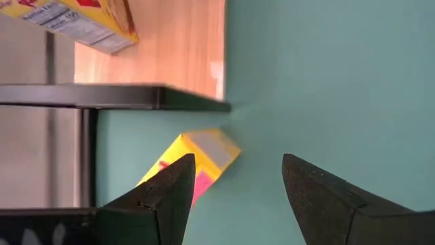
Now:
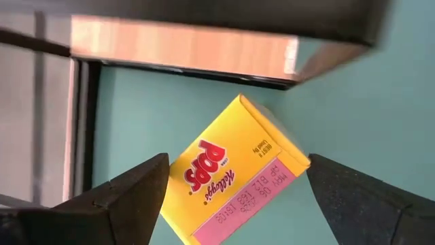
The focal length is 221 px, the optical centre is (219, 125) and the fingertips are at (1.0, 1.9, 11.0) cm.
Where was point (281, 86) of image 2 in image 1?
[227, 109]
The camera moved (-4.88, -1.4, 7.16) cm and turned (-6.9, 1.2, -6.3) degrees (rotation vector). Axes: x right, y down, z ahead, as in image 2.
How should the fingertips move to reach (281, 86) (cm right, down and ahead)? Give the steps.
In image 1: (227, 109)
Lens distortion: small
Without the rotation = (227, 109) rotated by (6.9, -1.2, 6.3) degrees = (226, 83)
Disparity in x = 226 - 281 = -55 px
Pixels from centre = 226 - 219 = 7 px
Depth = (focal length · move right - pixels from centre · move ahead) / disparity = (221 · (-4.88) - 7 · 7.16) / (-55) = (-1078.48 - 50.12) / (-55) = -1128.6 / (-55) = 20.5 cm
Right of the camera = (x - centre x) · depth / focal length = (281 - 219) · 20.5 / 221 = 5.8 cm
Down from the camera = (y - centre y) · depth / focal length = (86 - 125) · 20.5 / 221 = -3.6 cm
Offset = (right, down, depth) - fingertips = (5.8, -3.6, 20.5) - (1.0, 1.9, 11.0) = (4.8, -5.5, 9.5) cm
Between the fingers? no
